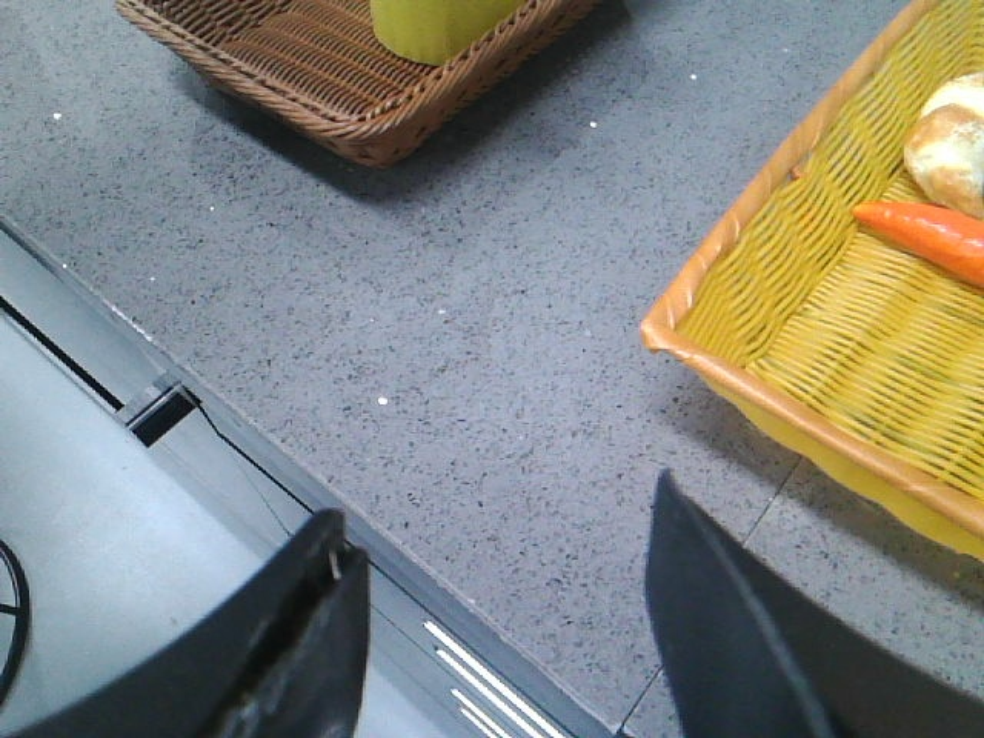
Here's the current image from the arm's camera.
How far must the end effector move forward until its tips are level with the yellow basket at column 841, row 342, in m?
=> The yellow basket at column 841, row 342 lies ahead of the gripper tips, along the gripper axis, by 0.255 m.
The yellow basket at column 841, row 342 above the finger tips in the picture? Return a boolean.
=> True.
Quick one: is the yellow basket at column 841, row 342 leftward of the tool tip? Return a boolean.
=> False
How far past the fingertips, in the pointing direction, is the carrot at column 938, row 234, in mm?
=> The gripper's remaining advance to be level with the carrot at column 938, row 234 is 287 mm.
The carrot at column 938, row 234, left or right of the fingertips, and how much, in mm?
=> The arm's lateral step to align the jaws with the carrot at column 938, row 234 is 224 mm right.
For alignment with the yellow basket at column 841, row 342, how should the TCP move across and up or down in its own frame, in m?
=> Aligning the claw with the yellow basket at column 841, row 342 in the end effector's frame takes 0.169 m right and 0.056 m down.
